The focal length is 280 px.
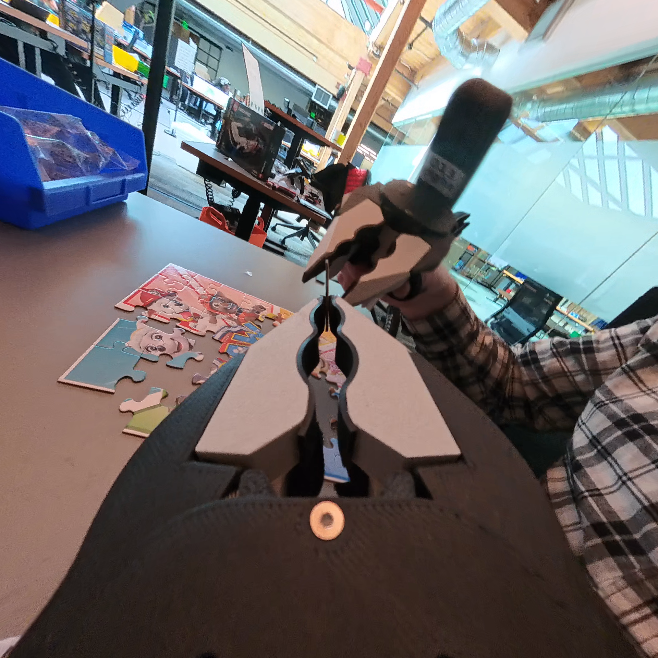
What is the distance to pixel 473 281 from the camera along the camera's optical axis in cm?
456.4

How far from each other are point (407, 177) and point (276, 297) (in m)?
4.849

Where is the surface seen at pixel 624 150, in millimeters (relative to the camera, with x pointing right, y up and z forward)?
(1788, 1075, 1668)

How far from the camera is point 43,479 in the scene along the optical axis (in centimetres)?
14.2

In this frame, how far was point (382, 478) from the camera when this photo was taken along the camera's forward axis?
70 mm

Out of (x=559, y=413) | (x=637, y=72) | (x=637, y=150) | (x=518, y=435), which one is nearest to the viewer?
(x=559, y=413)

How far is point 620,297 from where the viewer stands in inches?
56.88

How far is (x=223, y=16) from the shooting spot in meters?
4.681

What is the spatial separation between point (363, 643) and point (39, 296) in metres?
0.312

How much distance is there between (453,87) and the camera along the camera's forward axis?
3.737 metres

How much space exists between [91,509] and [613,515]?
38.8cm

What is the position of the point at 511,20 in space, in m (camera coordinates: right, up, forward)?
(1.887, 3.188, 2.855)

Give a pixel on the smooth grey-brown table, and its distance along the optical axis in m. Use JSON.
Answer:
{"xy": [71, 270], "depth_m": 0.262}

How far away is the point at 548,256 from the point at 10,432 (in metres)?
2.489

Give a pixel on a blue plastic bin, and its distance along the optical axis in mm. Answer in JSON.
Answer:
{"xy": [67, 167], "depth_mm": 321}

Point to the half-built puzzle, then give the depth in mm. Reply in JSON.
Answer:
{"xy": [185, 313], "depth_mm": 291}

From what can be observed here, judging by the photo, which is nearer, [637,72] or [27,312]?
[27,312]

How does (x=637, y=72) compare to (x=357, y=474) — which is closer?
(x=357, y=474)

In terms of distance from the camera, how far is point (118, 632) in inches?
1.49

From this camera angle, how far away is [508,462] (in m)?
0.062
